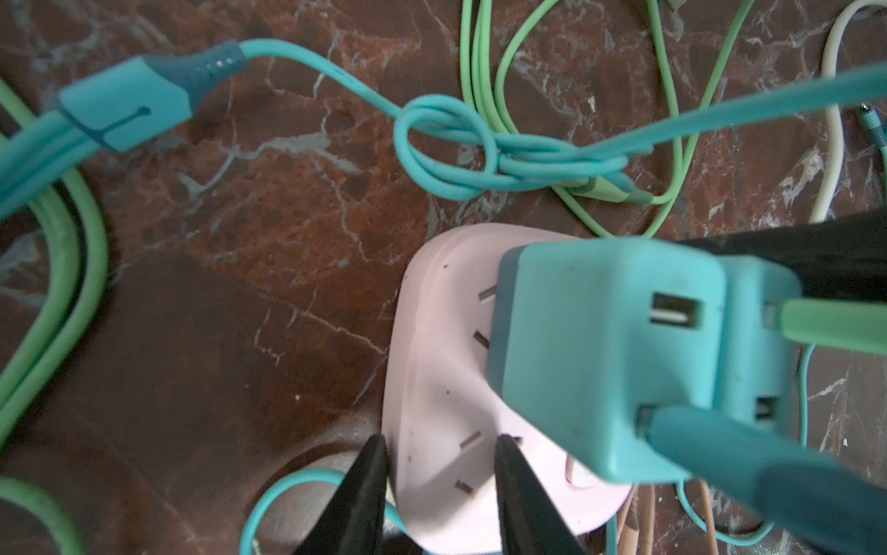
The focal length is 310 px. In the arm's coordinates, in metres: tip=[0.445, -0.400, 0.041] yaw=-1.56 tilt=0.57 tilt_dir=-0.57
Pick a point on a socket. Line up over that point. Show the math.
Socket: pixel (445, 415)
Where the gripper would land: (438, 456)
Error right in the picture ≈ 0.000 m
Error up in the picture ≈ 0.013 m
Picture right, in the arm's axes = (cos(yaw), sin(yaw)) = (cos(-1.56), sin(-1.56)) = (0.011, -1.000)
Picture up, in the arm's axes = (-sin(yaw), cos(yaw)) = (1.000, 0.011)
Move = error right × picture right + error up × picture up = 0.000 × (0.011, -1.000) + 0.013 × (1.000, 0.011) = (0.013, 0.000) m
Goal = tip + move = (0.445, -0.400) + (0.013, 0.000) = (0.458, -0.400) m
Distance to move = √(0.013² + 0.000²) = 0.013 m
Already lined up (within 0.02 m)? 0.013 < 0.02, so yes
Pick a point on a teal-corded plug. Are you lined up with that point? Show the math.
Teal-corded plug: pixel (608, 315)
Where the gripper would land: (438, 456)
Error right in the picture ≈ 0.016 m
Error up in the picture ≈ 0.044 m
Picture right, in the arm's axes = (cos(yaw), sin(yaw)) = (cos(-1.56), sin(-1.56)) = (0.011, -1.000)
Picture up, in the arm's axes = (-sin(yaw), cos(yaw)) = (1.000, 0.011)
Move = error right × picture right + error up × picture up = 0.016 × (0.011, -1.000) + 0.044 × (1.000, 0.011) = (0.044, -0.016) m
Goal = tip + move = (0.445, -0.400) + (0.044, -0.016) = (0.489, -0.416) m
Distance to move = √(0.044² + (-0.016)²) = 0.047 m
Lined up (within 0.02 m)? 0.047 ≥ 0.02, so no
